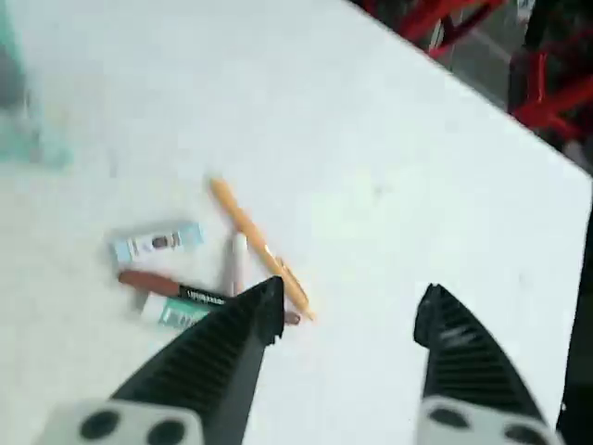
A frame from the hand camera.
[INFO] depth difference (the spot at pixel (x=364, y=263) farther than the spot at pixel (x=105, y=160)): 9 cm.
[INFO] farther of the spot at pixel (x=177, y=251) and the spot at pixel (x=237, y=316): The spot at pixel (x=177, y=251).
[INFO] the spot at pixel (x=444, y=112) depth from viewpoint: 47 cm.
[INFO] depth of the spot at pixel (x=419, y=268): 43 cm.
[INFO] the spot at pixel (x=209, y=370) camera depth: 9 cm.
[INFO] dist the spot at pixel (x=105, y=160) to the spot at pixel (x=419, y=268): 30 cm.
